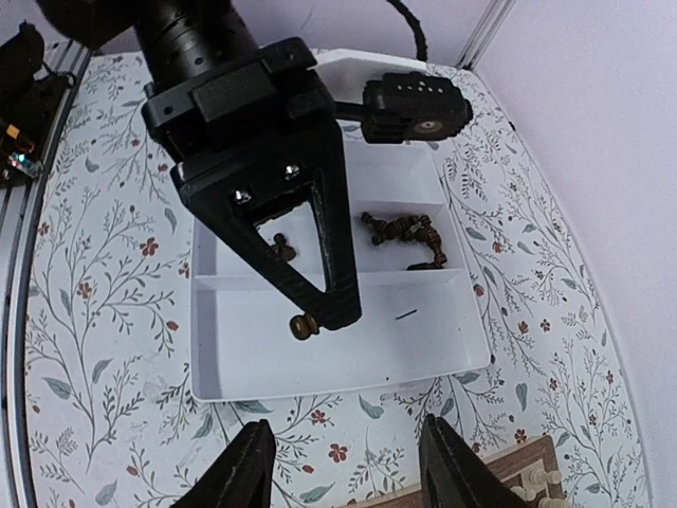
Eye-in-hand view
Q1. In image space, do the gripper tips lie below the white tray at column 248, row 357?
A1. Yes

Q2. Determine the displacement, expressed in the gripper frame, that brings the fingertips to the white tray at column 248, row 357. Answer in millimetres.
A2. Left 79 mm, down 118 mm and forward 164 mm

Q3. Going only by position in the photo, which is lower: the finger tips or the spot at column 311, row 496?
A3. The spot at column 311, row 496

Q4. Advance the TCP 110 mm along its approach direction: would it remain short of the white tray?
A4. Yes

